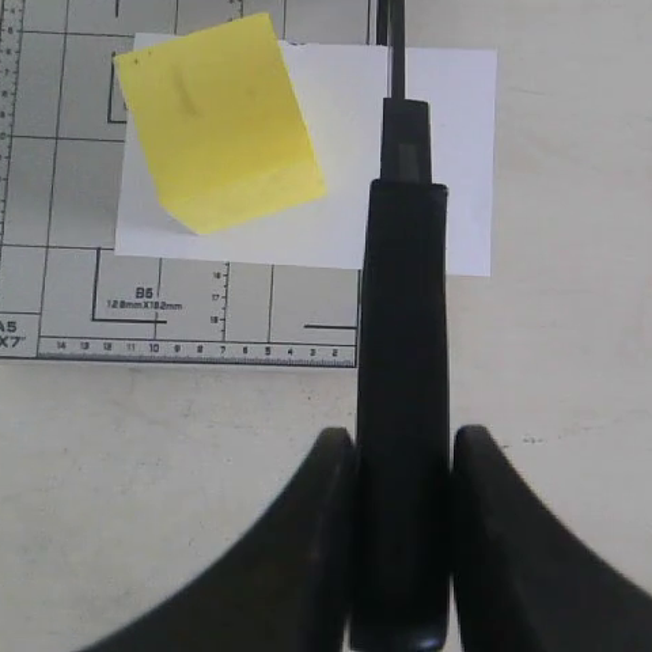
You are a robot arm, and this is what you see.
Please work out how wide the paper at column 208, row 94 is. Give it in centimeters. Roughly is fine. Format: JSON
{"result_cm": 6}
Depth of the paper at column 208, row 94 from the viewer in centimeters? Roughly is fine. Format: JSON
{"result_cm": 25}
